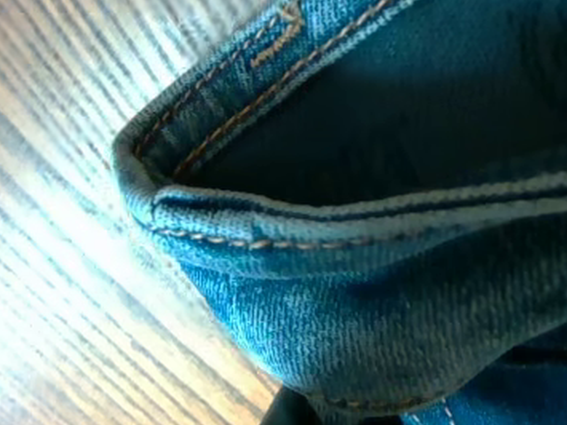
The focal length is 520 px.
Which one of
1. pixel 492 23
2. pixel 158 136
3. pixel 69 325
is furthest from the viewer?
pixel 69 325

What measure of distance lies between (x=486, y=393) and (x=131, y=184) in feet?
0.23

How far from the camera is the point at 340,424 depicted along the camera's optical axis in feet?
0.24

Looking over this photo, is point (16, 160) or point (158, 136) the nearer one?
point (158, 136)

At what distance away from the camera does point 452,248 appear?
0.07m

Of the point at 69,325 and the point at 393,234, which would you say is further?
the point at 69,325

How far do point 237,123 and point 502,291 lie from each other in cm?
4.4

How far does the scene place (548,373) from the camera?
0.08 metres

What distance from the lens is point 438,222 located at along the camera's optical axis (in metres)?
0.07

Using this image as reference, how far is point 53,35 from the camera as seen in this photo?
0.278ft

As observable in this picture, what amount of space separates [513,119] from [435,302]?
26 millimetres

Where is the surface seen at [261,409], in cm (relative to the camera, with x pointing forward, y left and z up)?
(12.6, 0.5, -4.7)

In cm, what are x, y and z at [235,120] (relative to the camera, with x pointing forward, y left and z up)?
(7.7, 0.7, 1.4)

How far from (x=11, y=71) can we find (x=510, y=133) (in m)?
0.08

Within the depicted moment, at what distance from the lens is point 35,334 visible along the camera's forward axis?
0.442ft

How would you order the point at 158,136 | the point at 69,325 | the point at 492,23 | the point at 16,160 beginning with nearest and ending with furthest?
the point at 492,23, the point at 158,136, the point at 16,160, the point at 69,325

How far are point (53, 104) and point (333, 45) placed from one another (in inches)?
2.04

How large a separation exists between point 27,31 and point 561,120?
81 millimetres

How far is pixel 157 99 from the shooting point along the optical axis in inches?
3.26

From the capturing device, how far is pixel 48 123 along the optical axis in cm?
9.5

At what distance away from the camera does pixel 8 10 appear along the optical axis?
0.09 m

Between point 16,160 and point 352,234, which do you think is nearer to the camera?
point 352,234

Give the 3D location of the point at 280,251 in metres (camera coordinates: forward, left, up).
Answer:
(0.071, 0.000, -0.005)
